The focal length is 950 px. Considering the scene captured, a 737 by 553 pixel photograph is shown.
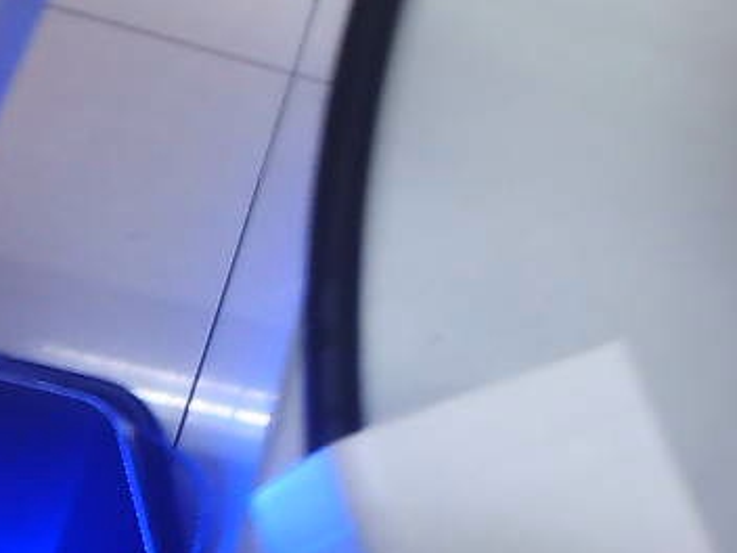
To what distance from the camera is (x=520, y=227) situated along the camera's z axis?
13.7cm

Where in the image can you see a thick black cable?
(350,137)

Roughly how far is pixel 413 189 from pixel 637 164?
0.035 meters

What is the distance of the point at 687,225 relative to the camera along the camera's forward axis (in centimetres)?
13.8

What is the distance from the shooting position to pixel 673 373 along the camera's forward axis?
5.21 inches

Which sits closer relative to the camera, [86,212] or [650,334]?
[650,334]

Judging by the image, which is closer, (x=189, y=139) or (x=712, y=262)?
(x=712, y=262)

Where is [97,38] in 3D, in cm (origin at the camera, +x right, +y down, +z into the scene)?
(-24.1, -21.4, 89.6)

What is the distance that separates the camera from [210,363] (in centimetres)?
81.8

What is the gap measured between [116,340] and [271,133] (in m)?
0.225

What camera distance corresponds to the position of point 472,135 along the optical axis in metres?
0.141

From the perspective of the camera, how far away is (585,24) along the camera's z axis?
0.146m

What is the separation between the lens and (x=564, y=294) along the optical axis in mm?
135

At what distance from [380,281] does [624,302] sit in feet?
0.117

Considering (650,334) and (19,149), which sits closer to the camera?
(650,334)

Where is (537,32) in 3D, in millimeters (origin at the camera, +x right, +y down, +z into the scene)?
(26, -38, 145)

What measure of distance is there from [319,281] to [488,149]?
0.034 meters

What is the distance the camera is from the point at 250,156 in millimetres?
876
